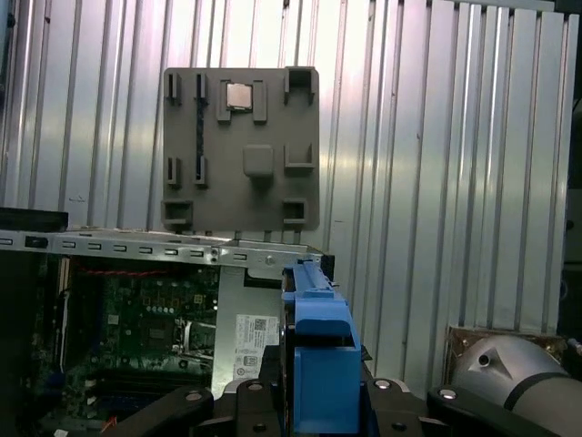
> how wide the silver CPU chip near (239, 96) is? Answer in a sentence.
The span of the silver CPU chip near (239, 96) from edge to edge is 3.2 cm.
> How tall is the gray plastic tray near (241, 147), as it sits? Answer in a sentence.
The gray plastic tray near (241, 147) rises 14.8 cm from the table.
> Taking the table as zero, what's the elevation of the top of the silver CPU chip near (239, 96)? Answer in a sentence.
The top of the silver CPU chip near (239, 96) is 2.1 cm above the table.
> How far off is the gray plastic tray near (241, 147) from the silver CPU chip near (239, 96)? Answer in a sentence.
The estimated distance from the gray plastic tray near (241, 147) to the silver CPU chip near (239, 96) is 6.6 cm.
